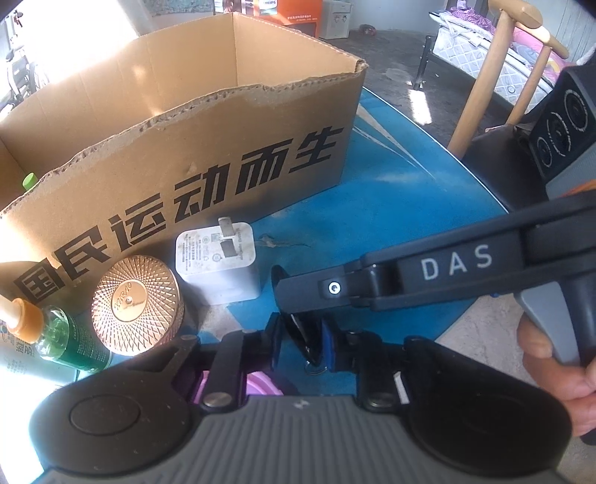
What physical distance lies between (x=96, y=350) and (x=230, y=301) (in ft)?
0.328

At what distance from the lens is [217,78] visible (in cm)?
28.8

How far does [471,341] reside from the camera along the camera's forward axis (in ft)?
0.590

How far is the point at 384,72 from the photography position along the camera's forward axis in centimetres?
145.4

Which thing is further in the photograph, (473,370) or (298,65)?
(298,65)

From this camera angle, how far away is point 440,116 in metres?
1.224

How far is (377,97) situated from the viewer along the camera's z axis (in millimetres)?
334

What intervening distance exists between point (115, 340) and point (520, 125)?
28.05 inches

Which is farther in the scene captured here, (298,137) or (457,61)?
(457,61)

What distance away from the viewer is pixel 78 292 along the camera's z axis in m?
0.145

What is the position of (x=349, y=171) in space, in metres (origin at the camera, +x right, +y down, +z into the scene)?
(0.047, -0.077, 0.249)

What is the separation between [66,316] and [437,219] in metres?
0.291

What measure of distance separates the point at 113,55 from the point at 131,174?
223 mm

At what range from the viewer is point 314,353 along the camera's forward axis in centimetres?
14.5

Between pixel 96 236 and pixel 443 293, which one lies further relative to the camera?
pixel 96 236

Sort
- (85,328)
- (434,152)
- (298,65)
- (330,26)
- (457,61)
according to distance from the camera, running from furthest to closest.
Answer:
(330,26), (457,61), (434,152), (298,65), (85,328)

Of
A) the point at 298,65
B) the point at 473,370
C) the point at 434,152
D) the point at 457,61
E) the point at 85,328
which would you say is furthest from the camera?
the point at 457,61

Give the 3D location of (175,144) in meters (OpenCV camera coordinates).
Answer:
(-0.059, -0.052, 0.116)

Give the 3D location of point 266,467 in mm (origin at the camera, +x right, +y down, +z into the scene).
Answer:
(-6, 39, 40)

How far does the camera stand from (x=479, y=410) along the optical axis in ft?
0.159

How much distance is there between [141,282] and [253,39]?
0.843 feet

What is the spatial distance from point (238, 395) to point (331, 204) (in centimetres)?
18.6

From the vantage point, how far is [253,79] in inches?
10.57
